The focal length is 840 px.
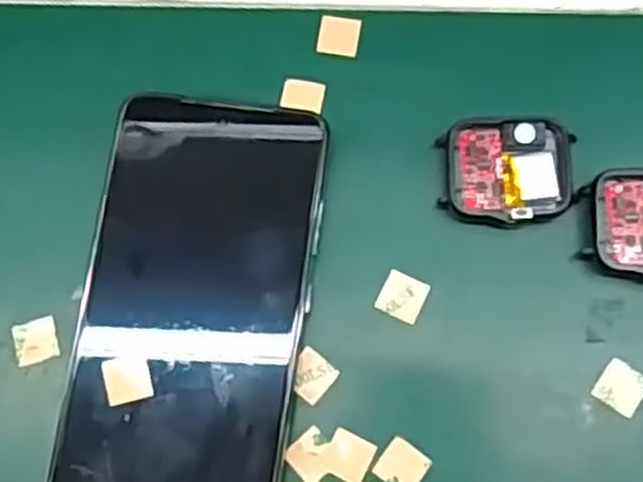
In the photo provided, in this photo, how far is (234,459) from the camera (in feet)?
0.93

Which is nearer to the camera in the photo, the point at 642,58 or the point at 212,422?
the point at 212,422

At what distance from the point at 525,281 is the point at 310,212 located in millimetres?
81

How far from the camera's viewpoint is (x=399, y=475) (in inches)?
11.39

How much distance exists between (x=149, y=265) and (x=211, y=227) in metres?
0.03

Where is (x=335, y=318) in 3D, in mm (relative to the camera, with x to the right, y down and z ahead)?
(5, 28, 302)

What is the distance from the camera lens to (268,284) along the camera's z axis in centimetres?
29.5

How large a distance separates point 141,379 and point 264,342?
4.4 centimetres

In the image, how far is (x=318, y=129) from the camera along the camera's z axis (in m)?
0.30

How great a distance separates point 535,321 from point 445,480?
0.06 metres

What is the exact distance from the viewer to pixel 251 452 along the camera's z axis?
282 millimetres

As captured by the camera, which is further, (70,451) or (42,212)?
(42,212)

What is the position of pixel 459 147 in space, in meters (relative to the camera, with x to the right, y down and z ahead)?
(0.050, -0.034, 0.304)

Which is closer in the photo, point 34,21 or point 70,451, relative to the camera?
point 70,451

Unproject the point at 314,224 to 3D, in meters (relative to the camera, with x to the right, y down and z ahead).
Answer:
(-0.002, -0.006, 0.299)

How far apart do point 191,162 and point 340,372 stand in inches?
3.63

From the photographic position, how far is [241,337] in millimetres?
291

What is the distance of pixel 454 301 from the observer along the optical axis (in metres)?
0.30

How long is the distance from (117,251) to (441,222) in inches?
4.60

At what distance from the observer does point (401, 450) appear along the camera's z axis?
0.29 m

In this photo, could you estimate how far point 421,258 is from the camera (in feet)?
1.00
